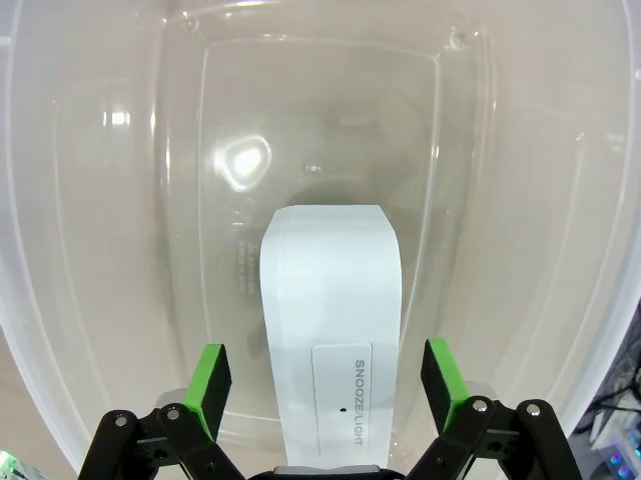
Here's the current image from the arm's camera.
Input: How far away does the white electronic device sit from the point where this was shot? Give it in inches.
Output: 4.6
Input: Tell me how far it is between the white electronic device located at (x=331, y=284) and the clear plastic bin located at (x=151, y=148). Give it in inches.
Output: 4.9
